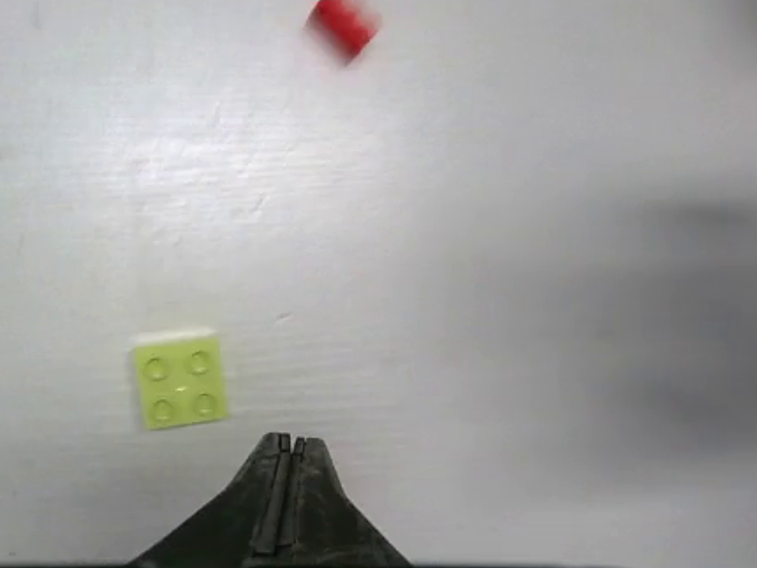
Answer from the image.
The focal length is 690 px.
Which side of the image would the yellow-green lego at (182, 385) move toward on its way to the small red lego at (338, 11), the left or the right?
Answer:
Right
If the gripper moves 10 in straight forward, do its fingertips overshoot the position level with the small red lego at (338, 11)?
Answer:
Yes
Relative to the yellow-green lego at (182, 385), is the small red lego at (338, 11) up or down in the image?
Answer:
Up
